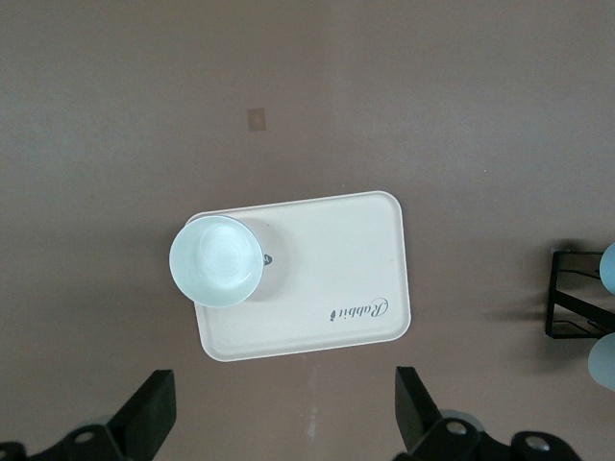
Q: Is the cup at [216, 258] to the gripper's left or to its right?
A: left
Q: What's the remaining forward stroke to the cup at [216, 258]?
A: 34.9 cm
